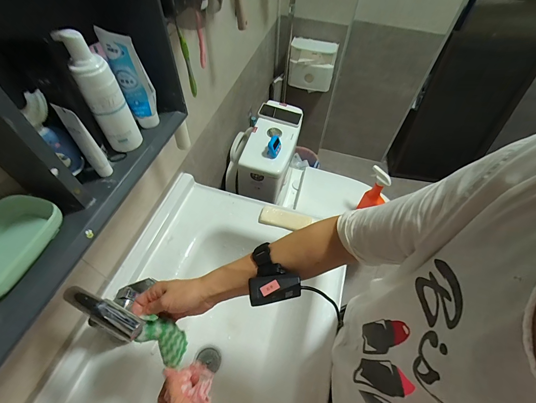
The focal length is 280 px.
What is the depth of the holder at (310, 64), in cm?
138.1
